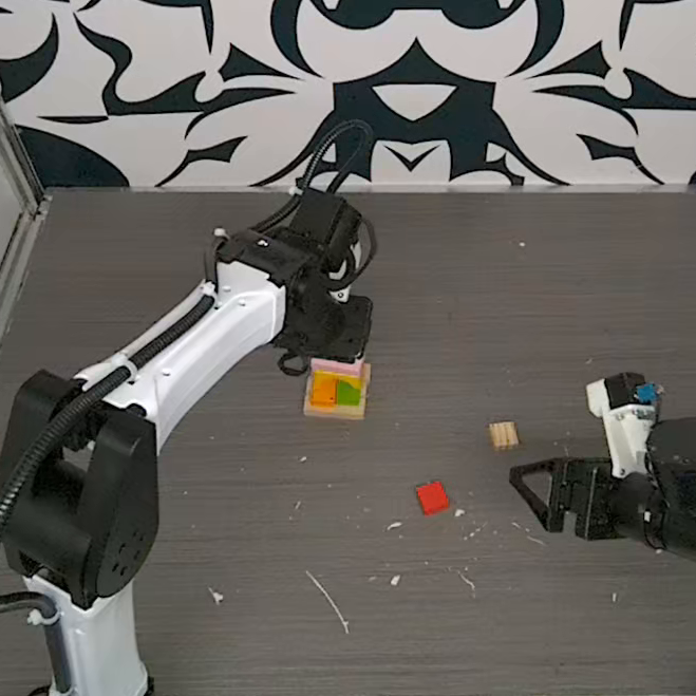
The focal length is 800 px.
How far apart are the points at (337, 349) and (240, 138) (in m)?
0.512
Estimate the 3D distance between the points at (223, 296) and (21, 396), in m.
0.164
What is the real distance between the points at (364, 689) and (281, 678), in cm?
8.5
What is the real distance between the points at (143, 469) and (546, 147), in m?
0.883
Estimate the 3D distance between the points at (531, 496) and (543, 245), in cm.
53.6
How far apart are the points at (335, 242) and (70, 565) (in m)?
0.363
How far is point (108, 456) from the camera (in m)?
0.479
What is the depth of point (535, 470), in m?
0.733
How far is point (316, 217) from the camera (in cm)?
73.8
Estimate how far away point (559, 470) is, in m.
0.698
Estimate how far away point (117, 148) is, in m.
1.217
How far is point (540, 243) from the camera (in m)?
1.204
